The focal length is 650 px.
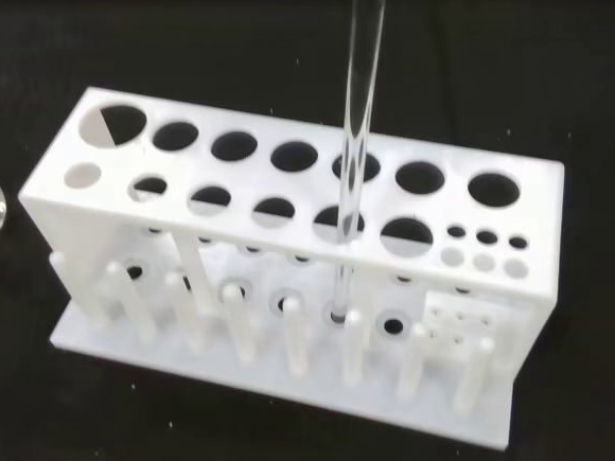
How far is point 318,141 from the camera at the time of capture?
0.965ft

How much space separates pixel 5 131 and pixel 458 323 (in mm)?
312

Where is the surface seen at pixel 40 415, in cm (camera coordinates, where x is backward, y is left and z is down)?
(-31.6, 12.8, 8.9)

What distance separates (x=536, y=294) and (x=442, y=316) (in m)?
0.08

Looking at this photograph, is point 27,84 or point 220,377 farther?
point 27,84

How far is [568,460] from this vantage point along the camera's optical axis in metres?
0.29

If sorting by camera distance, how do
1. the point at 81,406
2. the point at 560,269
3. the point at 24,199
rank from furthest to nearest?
the point at 560,269, the point at 81,406, the point at 24,199

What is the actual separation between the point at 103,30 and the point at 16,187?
150 millimetres

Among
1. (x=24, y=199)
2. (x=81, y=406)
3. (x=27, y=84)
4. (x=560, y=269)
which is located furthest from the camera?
(x=27, y=84)

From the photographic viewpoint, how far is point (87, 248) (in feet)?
1.08

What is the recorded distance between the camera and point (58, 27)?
1.607ft

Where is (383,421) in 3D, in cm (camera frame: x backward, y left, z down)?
(-30.5, -3.6, 9.0)

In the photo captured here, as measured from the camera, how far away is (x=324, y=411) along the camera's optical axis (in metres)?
0.31

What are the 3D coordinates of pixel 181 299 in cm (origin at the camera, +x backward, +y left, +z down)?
(-28.6, 5.5, 3.0)

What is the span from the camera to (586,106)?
0.42m

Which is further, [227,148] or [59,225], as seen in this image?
[227,148]

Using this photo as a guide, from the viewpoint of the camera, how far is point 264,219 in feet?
0.93

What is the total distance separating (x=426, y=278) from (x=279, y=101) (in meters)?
0.22

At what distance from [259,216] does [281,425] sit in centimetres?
10.1

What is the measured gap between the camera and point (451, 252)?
258mm

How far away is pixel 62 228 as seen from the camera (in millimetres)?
303

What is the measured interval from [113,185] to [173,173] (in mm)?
26

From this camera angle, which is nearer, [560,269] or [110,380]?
[110,380]
